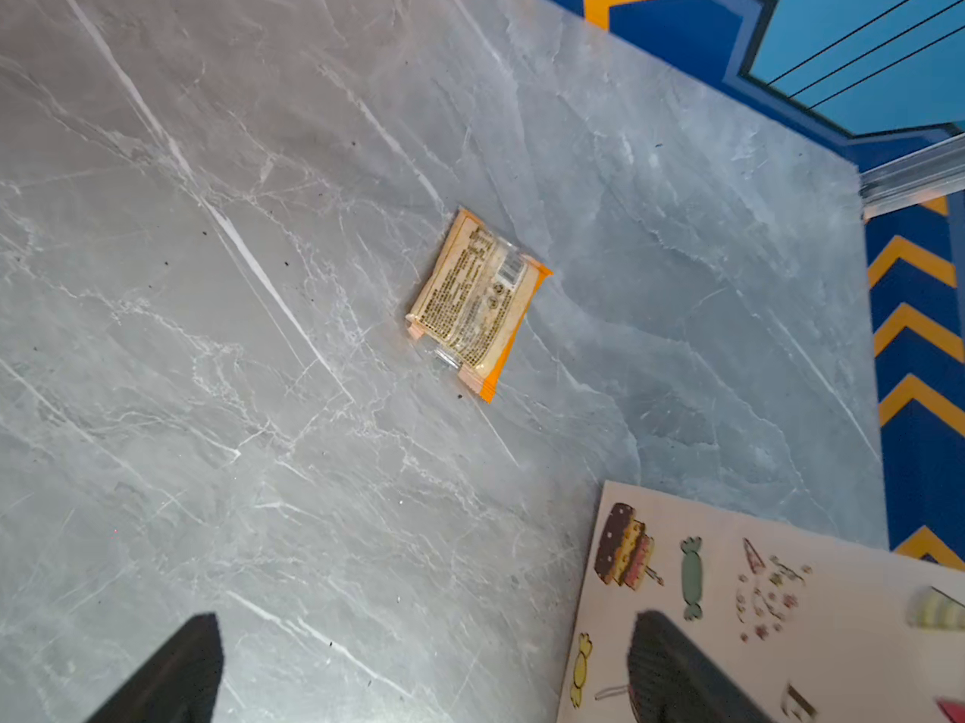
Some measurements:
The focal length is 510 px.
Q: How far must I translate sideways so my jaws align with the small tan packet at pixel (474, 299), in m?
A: 0.034 to the right
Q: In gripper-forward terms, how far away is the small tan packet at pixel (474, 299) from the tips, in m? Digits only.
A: 0.254
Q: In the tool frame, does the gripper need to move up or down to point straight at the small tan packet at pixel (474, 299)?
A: down
